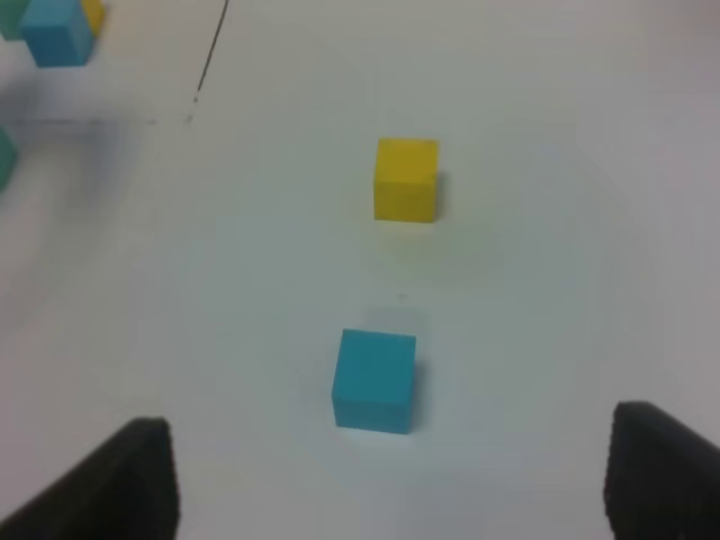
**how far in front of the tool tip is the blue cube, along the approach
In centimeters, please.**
19.6cm.

